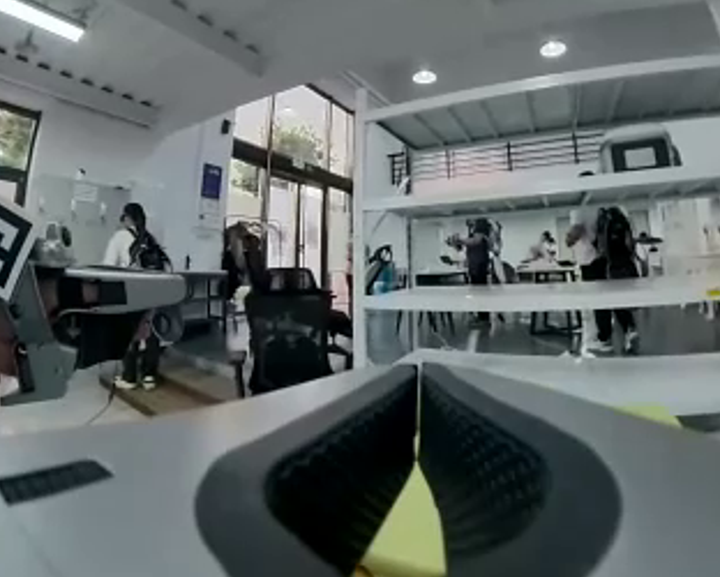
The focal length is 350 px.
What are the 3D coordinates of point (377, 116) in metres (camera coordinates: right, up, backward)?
(0.063, 0.767, -1.438)

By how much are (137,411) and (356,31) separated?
3.369 meters

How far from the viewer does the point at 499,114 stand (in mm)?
1372

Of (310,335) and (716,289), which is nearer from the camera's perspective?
(716,289)

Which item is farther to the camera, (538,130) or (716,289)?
(538,130)

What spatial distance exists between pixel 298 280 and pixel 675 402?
6.420ft

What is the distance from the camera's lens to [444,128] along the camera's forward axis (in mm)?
1601

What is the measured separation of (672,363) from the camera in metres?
1.272

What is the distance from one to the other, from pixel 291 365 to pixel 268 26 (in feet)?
7.680

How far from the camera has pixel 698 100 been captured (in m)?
0.964

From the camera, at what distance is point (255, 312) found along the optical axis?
6.726 ft

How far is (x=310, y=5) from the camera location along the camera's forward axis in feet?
6.042

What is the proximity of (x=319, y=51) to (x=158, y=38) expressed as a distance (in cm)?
134.7

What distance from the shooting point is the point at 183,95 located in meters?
3.214

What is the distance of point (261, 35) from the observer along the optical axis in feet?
7.216

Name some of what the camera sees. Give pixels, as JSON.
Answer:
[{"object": "cloth", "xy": [402, 531]}]

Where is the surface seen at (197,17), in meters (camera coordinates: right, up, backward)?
(-1.264, 1.837, -1.941)

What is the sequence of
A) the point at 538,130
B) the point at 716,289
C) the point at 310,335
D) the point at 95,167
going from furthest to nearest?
the point at 95,167 → the point at 310,335 → the point at 538,130 → the point at 716,289
